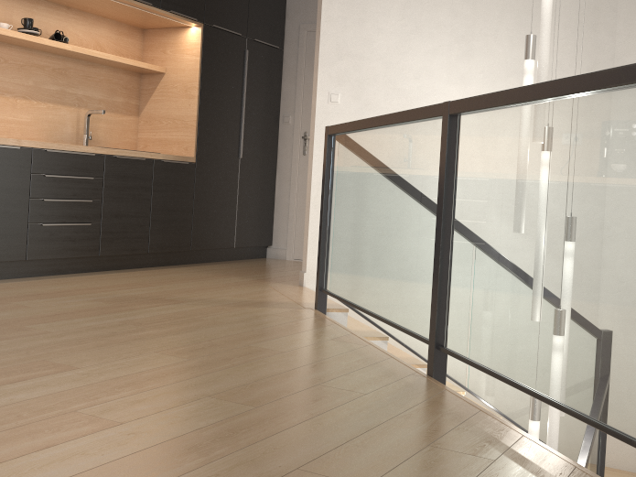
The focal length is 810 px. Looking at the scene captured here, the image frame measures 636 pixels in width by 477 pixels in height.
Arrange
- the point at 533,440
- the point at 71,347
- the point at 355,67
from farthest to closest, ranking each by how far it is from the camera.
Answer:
the point at 355,67 → the point at 71,347 → the point at 533,440

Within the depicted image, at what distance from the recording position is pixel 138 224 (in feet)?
19.1

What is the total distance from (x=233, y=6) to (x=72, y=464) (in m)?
5.31

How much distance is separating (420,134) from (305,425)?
4.54 feet

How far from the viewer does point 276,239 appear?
7408 mm

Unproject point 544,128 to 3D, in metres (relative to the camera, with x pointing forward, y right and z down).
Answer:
(2.34, 0.65, -0.32)

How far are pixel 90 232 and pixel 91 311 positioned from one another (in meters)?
1.59

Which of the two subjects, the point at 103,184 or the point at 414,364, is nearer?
the point at 414,364

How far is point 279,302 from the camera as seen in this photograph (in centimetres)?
464

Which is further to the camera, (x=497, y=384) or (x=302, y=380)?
(x=497, y=384)

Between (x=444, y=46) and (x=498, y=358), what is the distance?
348 centimetres

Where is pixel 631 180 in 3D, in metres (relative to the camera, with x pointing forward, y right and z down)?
(1.96, 0.76, -0.14)

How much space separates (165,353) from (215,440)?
104cm

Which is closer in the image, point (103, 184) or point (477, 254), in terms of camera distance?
point (477, 254)

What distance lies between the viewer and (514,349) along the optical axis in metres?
2.47

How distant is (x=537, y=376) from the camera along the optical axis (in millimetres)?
2340

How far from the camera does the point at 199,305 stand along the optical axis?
4350 millimetres

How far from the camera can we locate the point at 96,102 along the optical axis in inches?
242

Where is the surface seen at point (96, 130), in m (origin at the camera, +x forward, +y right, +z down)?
(6.18, -1.70, -0.83)

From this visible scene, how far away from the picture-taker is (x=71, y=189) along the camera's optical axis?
5.23 meters

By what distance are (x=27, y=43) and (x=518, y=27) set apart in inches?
133

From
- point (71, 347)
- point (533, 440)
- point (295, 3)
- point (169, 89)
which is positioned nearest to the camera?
point (533, 440)

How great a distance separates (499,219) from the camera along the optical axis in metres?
2.58
